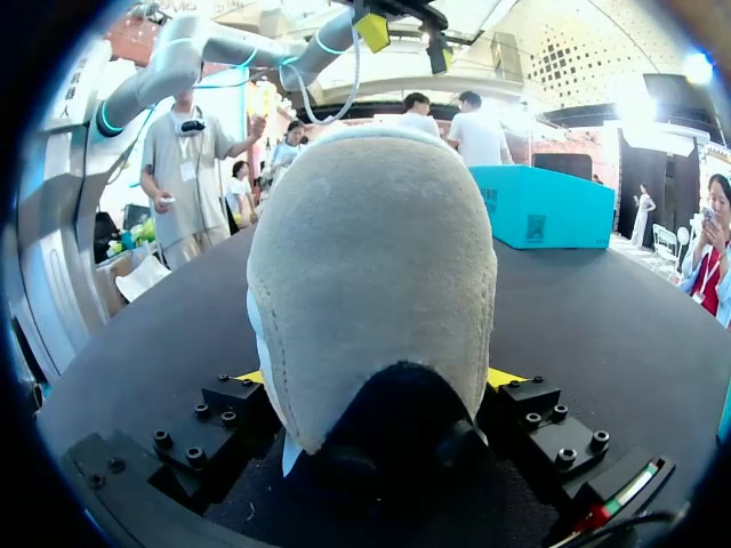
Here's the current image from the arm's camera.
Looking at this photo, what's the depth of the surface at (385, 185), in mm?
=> 51 mm.
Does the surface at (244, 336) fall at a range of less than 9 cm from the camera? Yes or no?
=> No.
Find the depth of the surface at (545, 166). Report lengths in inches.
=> 172.2 in.
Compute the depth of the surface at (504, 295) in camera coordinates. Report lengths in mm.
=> 220 mm.
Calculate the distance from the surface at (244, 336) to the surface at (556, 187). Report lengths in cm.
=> 48.0 cm.
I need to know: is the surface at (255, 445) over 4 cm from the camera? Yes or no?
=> Yes.
